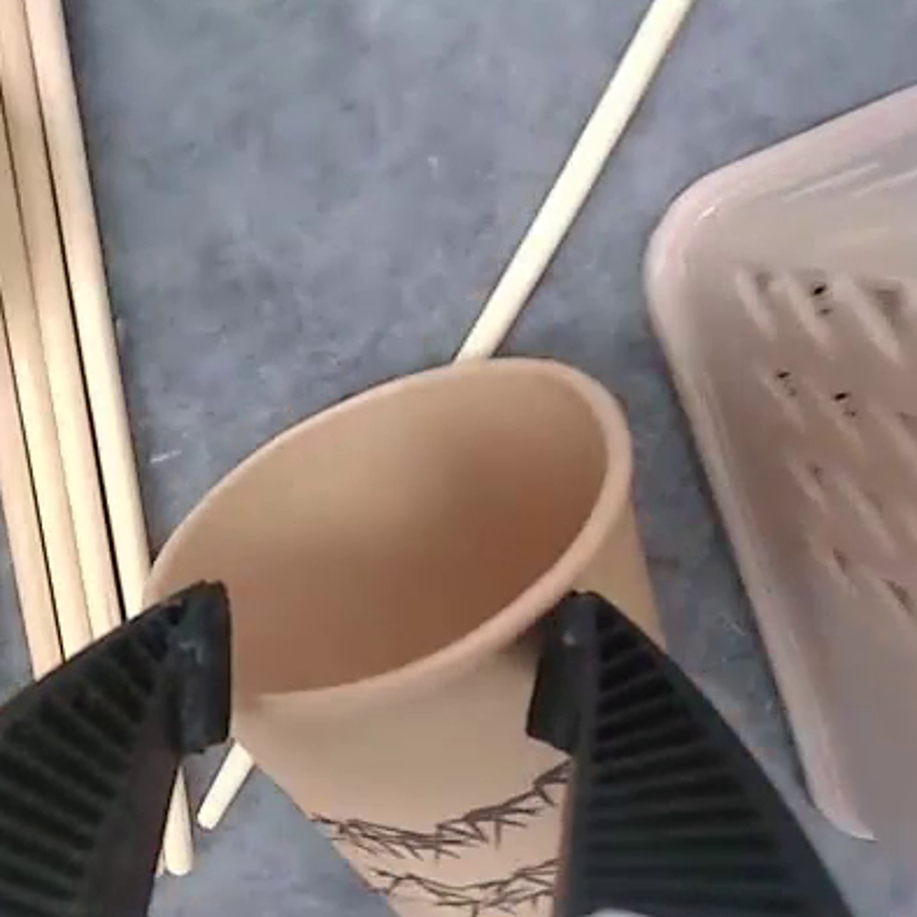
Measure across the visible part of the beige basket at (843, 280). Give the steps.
Real span ≈ 14.2 cm
Edges: (842, 117), (842, 827)
Span in pixels = 827 - 117 = 710 px
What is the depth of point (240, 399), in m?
0.191
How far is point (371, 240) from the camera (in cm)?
18.7
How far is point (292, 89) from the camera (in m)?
0.180
